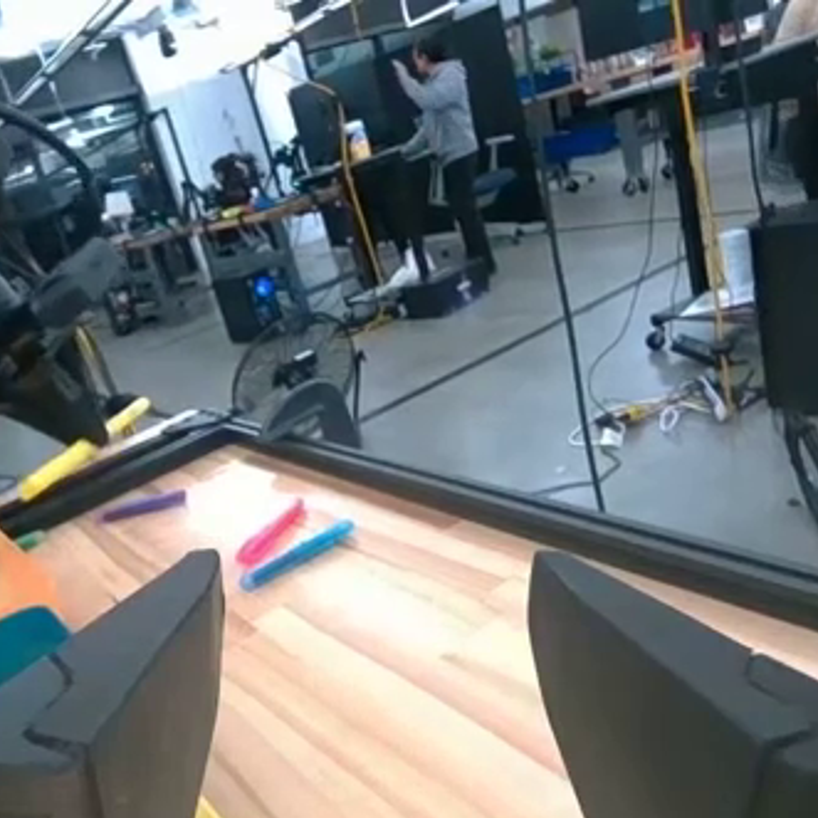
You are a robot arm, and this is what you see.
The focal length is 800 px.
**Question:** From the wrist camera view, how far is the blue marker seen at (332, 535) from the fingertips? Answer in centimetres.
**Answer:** 44.2 cm.

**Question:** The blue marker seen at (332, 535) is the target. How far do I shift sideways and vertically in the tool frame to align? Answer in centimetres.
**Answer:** Right 0.6 cm and down 19.2 cm.

